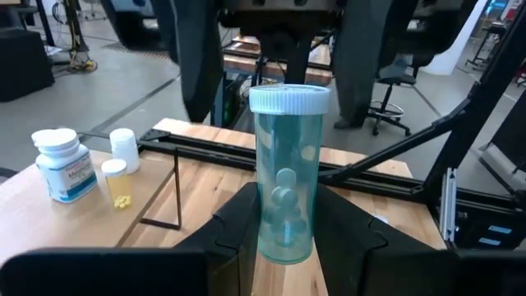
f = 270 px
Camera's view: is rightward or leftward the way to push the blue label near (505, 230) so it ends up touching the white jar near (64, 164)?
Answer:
leftward
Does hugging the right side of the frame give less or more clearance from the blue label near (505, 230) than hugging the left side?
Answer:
less
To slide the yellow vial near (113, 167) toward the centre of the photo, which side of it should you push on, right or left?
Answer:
left
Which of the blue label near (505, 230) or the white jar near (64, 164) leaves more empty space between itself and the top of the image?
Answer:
the blue label
